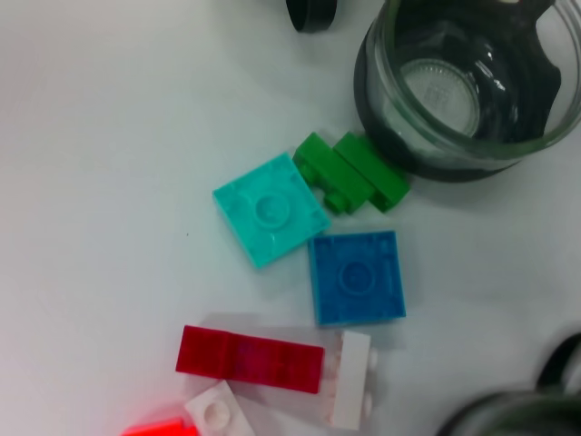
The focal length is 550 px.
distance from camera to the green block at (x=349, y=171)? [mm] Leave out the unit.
200
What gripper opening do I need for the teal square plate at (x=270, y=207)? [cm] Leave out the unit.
3.2
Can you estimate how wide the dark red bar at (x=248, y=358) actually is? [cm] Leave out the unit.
1.5
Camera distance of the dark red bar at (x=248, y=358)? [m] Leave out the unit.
0.184
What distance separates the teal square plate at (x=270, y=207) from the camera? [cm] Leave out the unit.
19.6
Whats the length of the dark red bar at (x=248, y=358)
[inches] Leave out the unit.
1.9
